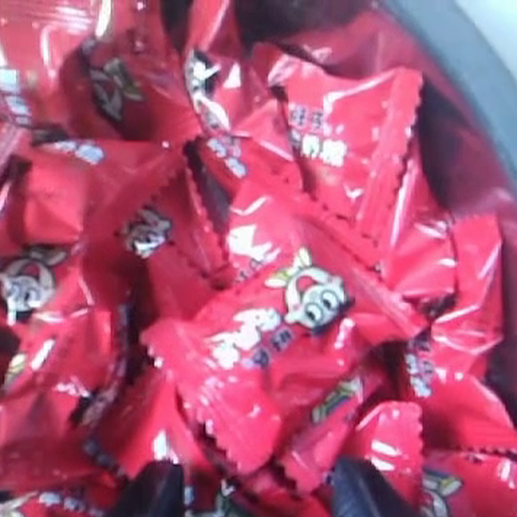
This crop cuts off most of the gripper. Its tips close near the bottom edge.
the red candies at 280,312 lateral position vs fingertips ... right by 4 mm
gripper approach distance the red candies at 280,312 ... 16 mm
